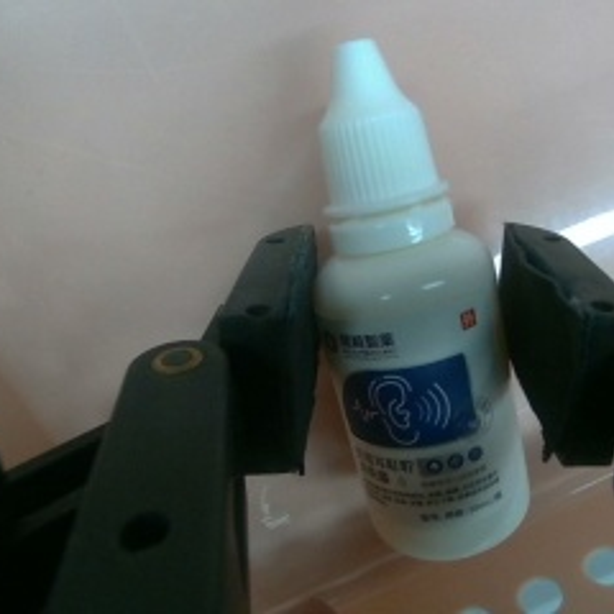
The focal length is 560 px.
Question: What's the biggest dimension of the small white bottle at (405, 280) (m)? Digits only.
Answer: 0.084

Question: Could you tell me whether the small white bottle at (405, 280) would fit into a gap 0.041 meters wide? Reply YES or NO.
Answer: YES.

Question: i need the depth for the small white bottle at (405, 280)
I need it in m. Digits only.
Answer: 0.083

